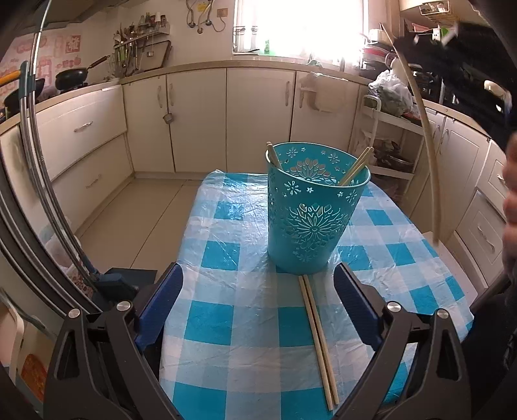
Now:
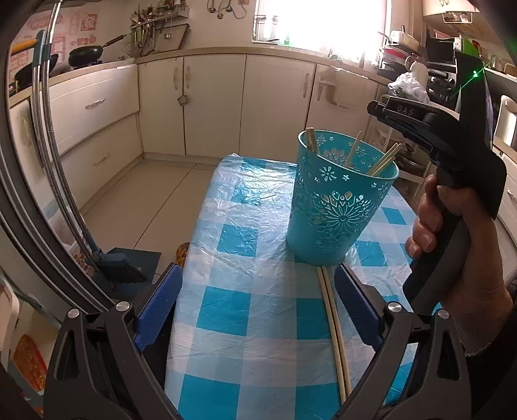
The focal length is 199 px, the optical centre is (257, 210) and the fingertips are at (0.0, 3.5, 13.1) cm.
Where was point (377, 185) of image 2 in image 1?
[344, 193]
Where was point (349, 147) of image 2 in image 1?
[322, 155]
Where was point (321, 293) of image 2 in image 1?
[303, 301]
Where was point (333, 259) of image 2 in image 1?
[313, 267]
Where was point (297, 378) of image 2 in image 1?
[281, 384]
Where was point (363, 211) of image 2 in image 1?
[334, 220]
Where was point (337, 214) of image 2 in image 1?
[307, 225]
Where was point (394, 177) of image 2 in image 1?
[363, 183]
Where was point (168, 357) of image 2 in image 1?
[160, 366]
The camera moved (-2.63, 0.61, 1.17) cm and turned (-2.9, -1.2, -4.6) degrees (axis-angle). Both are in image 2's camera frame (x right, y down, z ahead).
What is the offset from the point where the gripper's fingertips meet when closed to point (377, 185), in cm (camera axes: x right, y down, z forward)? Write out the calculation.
Match in image 1: (344, 193)
Lens distortion: too large to triangulate
Depth ≈ 16.5 cm
Right of the camera ≈ 11.6 cm
Down from the camera ≈ -2.4 cm
From the fingertips = (right, down, depth) − fingertips = (11.6, -2.4, 16.5) − (0.0, 3.5, 13.1) = (11.6, -5.9, 3.4) cm
Between the fingers? no
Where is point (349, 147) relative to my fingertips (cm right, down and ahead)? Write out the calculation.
Match in image 1: (322, 155)
Lens distortion: too large to triangulate
Depth ≈ 26.2 cm
Right of the camera ≈ 13.7 cm
Down from the camera ≈ -9.3 cm
From the fingertips = (right, down, depth) − fingertips = (13.7, -9.3, 26.2) − (0.0, 3.5, 13.1) = (13.7, -12.8, 13.1) cm
Between the fingers? no
